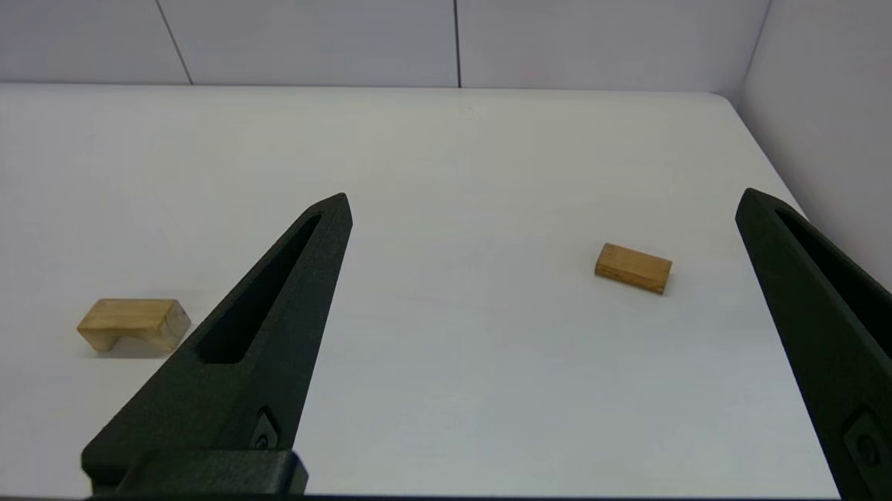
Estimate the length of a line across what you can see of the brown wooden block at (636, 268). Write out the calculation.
Actual span ~ 5.8 cm
Opposite edges: (598, 257), (667, 278)
Span in pixels = sqrt((667 - 598)**2 + (278 - 257)**2) = 72 px
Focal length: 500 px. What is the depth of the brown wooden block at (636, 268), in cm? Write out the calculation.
Distance = focal length * actual span / span in pixels = 500 * 5.8 / 72 = 40.3 cm
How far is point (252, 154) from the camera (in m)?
0.59
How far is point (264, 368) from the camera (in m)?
0.08
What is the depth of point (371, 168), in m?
0.57
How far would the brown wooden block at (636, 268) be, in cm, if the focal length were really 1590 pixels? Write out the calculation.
Distance = focal length * actual span / span in pixels = 1590 * 5.8 / 72 = 128.1 cm
